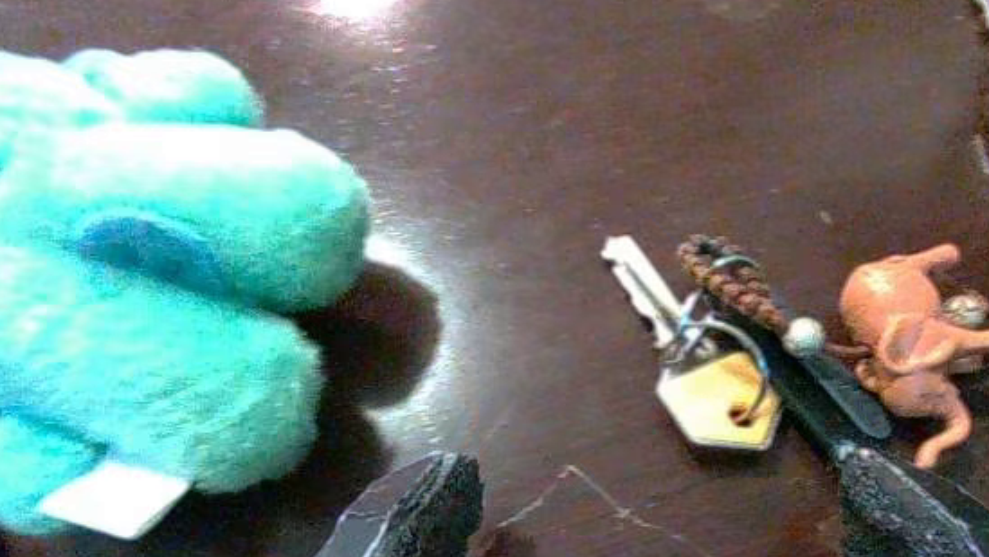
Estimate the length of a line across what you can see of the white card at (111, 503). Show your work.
Actual size ~ 1.1 cm
Edge pixels: (104, 532), (123, 464)
Size in pixels = sqrt((123 - 104)**2 + (532 - 464)**2) = 71 px
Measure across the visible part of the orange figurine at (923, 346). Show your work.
Actual size ~ 2.6 cm
Edge pixels: (865, 386), (988, 303)
Size in pixels = sqrt((988 - 865)**2 + (386 - 303)**2) = 148 px
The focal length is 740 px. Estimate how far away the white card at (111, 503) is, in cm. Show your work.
Distance = focal length * actual size / size in pixels = 740 * 1.1 / 71 = 11.5 cm
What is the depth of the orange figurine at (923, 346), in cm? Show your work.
Distance = focal length * actual size / size in pixels = 740 * 2.6 / 148 = 13.0 cm
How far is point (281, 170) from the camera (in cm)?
11.9
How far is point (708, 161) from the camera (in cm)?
16.2
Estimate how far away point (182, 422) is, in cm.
11.1
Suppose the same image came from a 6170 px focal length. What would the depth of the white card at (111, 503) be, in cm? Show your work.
Distance = focal length * actual size / size in pixels = 6170 * 1.1 / 71 = 95.6 cm
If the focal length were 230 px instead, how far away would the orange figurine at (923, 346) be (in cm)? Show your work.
Distance = focal length * actual size / size in pixels = 230 * 2.6 / 148 = 4.0 cm
